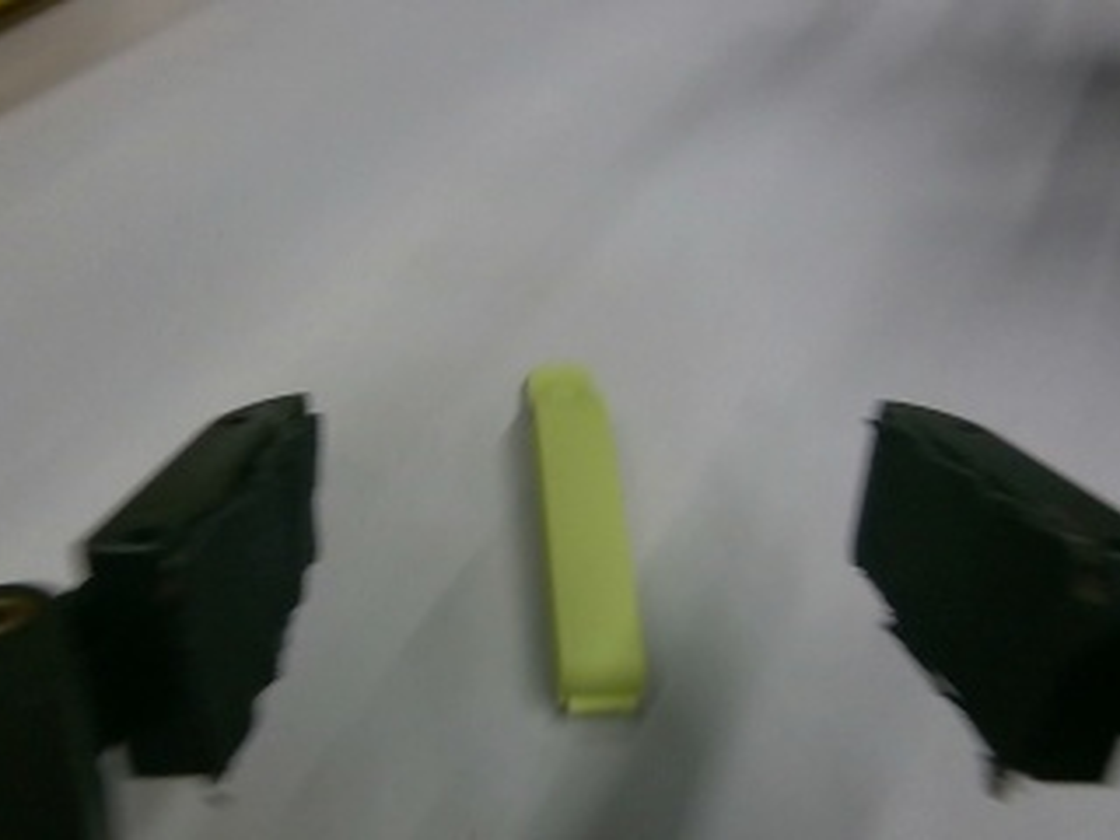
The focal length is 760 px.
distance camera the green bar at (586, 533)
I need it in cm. About 13 cm.
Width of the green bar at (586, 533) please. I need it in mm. About 14 mm.
